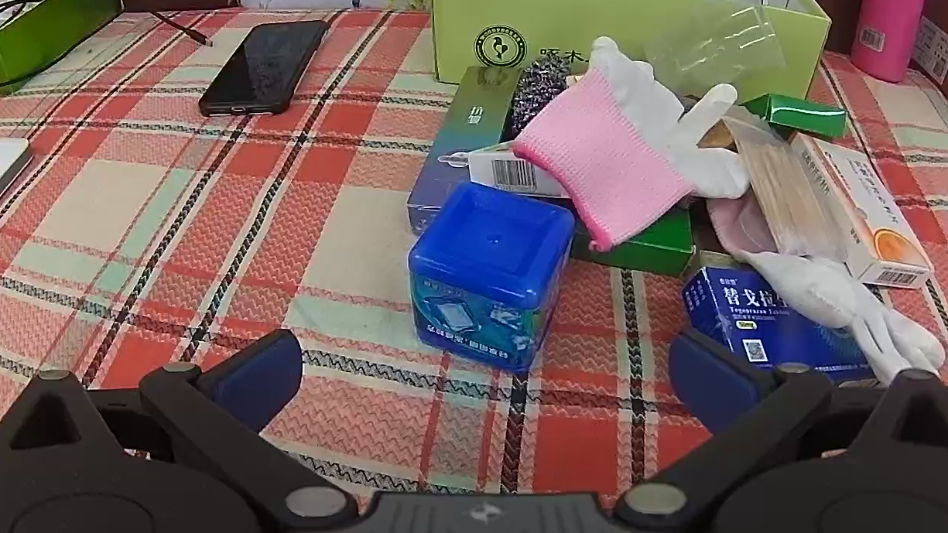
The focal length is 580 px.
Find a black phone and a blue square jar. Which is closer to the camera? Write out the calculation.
Black phone: pixel (265, 70), depth ~ 42.0 cm
Blue square jar: pixel (489, 275), depth ~ 21.1 cm
Compare the depths: 21.1 < 42.0
Closer to the camera: blue square jar
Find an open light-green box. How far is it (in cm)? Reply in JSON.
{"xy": [617, 11], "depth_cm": 35.4}
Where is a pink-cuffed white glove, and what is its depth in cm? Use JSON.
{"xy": [609, 151], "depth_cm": 24.4}
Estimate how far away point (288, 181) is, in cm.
33.5
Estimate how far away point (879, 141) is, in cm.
37.9
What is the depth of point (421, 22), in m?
0.498
